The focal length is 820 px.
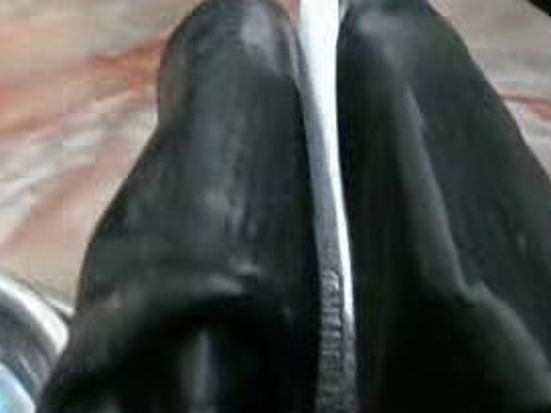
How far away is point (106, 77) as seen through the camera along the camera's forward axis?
1.479ft

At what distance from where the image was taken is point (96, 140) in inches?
15.56

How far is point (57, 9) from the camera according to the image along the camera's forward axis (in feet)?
1.735

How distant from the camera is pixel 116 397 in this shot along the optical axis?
0.071 meters

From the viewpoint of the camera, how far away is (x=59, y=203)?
1.160 feet

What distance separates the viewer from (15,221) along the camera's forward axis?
0.342 metres

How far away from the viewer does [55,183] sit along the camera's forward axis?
36.6 centimetres

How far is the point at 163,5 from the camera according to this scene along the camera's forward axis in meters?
0.539
